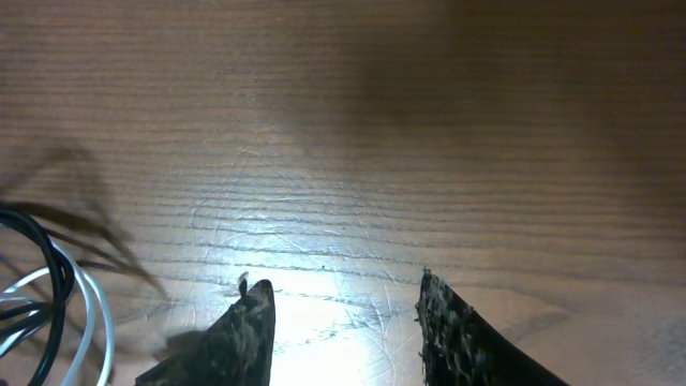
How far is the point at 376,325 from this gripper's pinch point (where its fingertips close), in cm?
9.2

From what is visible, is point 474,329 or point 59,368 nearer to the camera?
point 474,329

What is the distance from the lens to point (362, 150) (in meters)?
0.164

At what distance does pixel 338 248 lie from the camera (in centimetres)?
17.2

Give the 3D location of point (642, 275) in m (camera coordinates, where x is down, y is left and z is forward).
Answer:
(0.042, -0.152, 0.173)

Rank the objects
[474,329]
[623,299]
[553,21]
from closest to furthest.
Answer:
[474,329] → [553,21] → [623,299]

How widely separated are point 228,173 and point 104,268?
0.082m

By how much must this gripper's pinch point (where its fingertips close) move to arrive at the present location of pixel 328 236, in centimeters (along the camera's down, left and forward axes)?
(-1.3, 0.5, 7.6)

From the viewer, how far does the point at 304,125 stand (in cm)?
16.3

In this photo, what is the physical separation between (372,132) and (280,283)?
0.288 feet

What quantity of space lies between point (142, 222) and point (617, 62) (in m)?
0.237

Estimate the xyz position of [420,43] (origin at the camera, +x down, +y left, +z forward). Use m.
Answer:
(-0.067, -0.036, 0.156)

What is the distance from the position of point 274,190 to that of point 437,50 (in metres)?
0.099

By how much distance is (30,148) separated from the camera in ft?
0.542

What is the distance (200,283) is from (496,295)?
5.91 inches

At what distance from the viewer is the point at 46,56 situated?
15.8 cm

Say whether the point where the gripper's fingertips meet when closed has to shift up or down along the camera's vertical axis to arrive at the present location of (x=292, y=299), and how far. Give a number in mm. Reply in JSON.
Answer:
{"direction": "down", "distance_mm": 20}

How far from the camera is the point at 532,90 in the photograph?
0.159m

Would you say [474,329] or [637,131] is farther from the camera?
[637,131]

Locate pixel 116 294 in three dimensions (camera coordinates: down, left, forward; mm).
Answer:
(53, 115, 177)

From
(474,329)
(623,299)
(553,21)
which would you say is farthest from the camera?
(623,299)

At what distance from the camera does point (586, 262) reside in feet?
0.564

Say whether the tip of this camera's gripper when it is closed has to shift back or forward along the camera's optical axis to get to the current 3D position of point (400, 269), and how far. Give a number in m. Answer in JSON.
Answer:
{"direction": "forward", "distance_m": 0.079}

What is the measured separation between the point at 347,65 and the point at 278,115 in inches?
1.54

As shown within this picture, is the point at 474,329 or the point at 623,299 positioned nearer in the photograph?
the point at 474,329

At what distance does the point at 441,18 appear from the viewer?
0.154 meters

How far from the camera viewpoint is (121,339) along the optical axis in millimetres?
182
